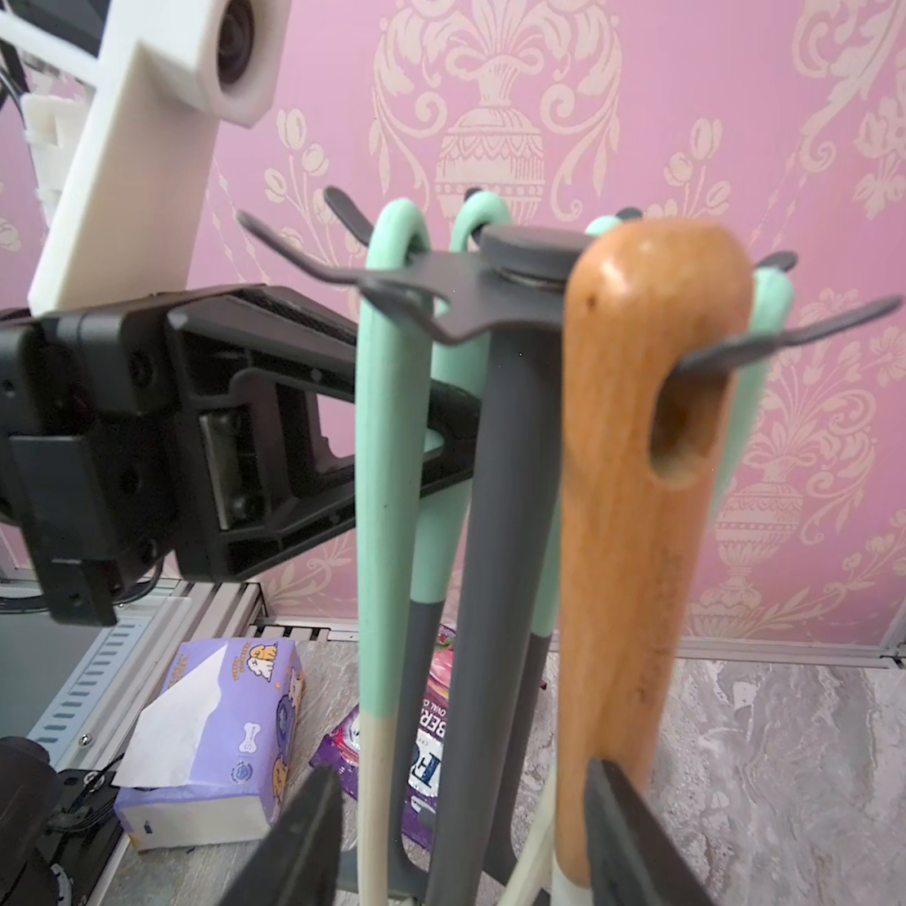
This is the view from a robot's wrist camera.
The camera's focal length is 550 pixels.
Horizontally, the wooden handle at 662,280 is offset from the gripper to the right.
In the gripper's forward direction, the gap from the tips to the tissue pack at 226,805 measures 18 cm.
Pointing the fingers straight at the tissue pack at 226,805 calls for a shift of 16 cm to the left and 27 cm down.
